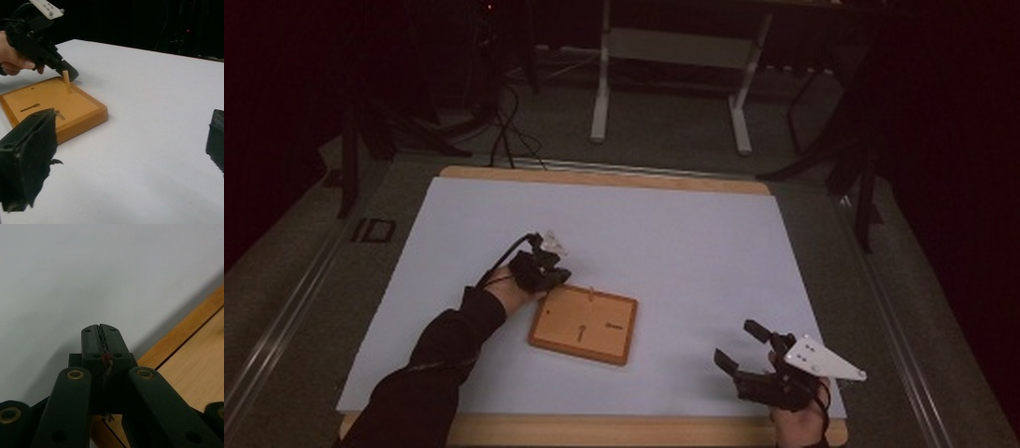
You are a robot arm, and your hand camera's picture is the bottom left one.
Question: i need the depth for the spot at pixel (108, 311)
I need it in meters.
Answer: about 0.135 meters

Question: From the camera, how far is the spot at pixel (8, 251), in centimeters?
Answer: about 14.4 centimeters

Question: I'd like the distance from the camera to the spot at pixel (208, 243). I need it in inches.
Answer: about 6.5 inches

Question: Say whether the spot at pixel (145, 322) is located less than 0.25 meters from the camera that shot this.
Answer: yep

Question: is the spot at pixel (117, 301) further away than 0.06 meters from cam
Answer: yep

